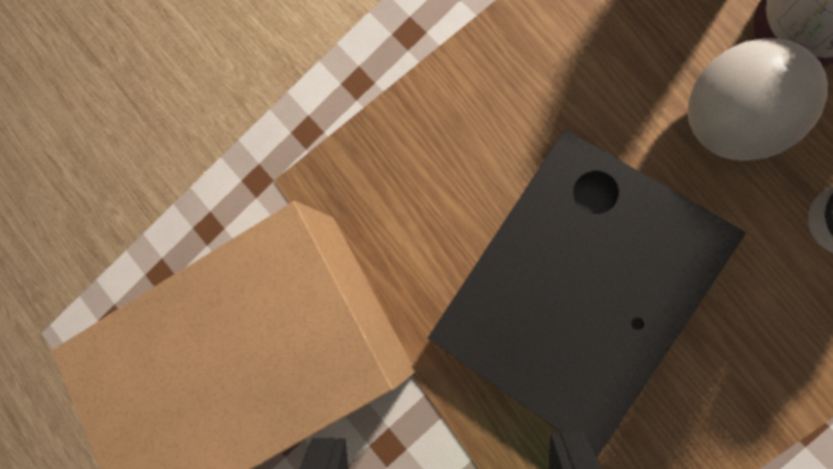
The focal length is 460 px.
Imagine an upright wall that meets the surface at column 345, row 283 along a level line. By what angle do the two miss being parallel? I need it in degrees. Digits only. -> 1
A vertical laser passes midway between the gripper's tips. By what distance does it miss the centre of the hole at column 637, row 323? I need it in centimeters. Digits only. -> 9.0
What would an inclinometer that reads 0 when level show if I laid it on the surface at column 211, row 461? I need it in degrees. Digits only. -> 0
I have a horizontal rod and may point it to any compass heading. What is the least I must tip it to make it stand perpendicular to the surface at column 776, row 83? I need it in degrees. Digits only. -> 80
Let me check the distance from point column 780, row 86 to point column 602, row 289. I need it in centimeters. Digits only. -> 13.3
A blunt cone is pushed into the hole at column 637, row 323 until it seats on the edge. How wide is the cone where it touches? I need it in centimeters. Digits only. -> 0.7
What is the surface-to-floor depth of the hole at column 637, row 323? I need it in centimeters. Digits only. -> 0.5
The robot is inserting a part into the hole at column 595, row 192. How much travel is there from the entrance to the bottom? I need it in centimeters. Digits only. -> 1.6
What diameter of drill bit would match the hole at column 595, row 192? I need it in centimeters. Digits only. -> 2.7
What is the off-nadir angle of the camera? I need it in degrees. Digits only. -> 14
